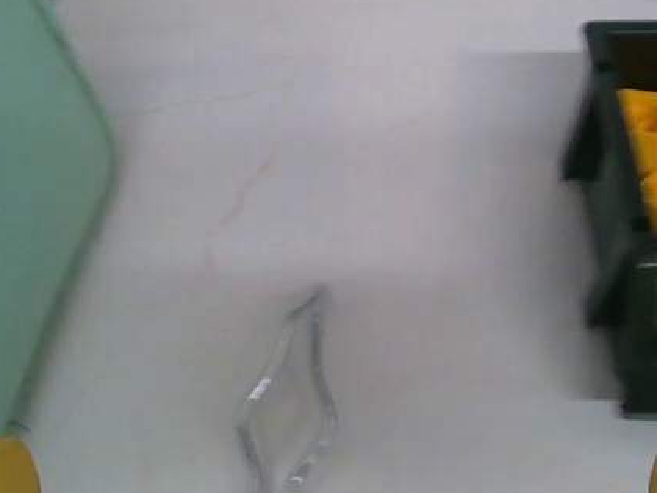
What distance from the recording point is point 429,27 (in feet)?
1.42

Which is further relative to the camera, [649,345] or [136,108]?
[136,108]

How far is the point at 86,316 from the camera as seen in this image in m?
0.33

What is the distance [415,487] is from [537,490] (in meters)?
0.05

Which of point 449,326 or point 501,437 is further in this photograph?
point 449,326

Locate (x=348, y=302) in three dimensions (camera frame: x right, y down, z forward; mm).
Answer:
(10, 29, 314)

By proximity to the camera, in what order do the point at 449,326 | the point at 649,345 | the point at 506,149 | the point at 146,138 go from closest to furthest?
the point at 649,345 < the point at 449,326 < the point at 506,149 < the point at 146,138

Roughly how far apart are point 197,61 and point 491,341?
0.941 feet

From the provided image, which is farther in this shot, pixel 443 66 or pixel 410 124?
pixel 443 66

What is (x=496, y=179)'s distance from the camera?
1.146 feet

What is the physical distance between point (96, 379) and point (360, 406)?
13.1 cm

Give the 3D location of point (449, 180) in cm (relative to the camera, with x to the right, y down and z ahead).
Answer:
(7.0, -3.8, 35.2)

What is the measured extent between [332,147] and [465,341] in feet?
0.49

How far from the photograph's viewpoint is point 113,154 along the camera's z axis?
0.37m

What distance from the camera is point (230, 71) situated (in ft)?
1.41

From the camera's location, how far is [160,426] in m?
0.29

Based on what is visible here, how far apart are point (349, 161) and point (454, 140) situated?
0.07 metres

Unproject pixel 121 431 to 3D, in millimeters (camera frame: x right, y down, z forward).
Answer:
(-96, 86, 287)

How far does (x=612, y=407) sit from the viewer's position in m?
0.27

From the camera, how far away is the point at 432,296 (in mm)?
310

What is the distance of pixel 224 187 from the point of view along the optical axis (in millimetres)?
368

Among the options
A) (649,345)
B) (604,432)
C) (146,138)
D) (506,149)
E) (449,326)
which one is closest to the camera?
(649,345)

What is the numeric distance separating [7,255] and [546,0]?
388 mm
